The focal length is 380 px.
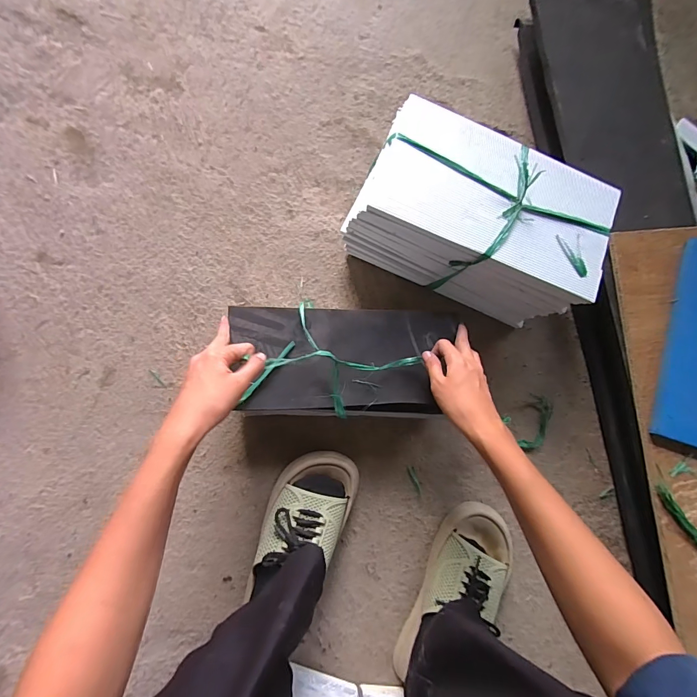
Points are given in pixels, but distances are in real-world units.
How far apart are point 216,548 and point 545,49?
83.5 centimetres

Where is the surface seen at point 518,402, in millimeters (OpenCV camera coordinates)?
(253, 80, 553)

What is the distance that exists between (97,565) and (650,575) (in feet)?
2.165

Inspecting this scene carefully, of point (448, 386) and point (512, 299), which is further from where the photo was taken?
point (512, 299)

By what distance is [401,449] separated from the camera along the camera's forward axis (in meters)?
0.542

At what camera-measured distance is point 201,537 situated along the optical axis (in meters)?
0.508

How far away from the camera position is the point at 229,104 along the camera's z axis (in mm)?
564

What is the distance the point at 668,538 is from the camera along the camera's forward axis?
0.485 m

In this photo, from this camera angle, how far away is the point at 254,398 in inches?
17.28

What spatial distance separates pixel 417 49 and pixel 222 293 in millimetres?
499

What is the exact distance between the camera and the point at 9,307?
51.4 cm

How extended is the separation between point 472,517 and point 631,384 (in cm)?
28.3

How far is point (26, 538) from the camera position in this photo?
0.492 metres

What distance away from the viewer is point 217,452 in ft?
1.707

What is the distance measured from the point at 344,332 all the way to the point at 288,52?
464mm

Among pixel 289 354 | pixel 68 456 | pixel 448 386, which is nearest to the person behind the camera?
pixel 448 386

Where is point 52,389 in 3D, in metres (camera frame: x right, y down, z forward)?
(-0.392, 0.055, 0.512)

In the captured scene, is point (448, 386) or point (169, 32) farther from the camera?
point (169, 32)

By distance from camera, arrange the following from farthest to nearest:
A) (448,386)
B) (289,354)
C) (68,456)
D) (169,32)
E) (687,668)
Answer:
1. (169,32)
2. (68,456)
3. (289,354)
4. (448,386)
5. (687,668)

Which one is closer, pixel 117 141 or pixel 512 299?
pixel 512 299

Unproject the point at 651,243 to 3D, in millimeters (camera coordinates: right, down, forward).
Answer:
(413, -143, 500)

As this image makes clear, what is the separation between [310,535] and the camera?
459 mm

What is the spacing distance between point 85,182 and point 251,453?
450 millimetres
